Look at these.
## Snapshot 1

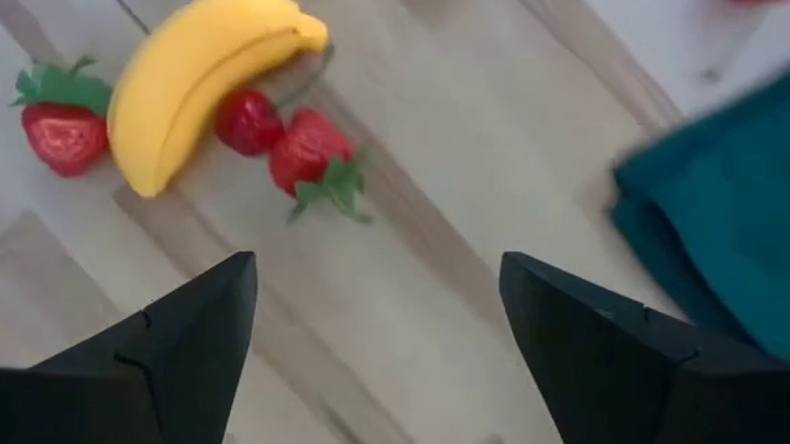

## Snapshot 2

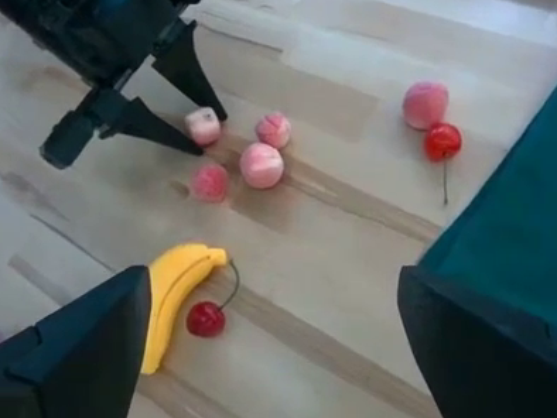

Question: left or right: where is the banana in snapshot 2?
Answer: Left

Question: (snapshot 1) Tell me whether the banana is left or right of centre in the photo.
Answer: Left

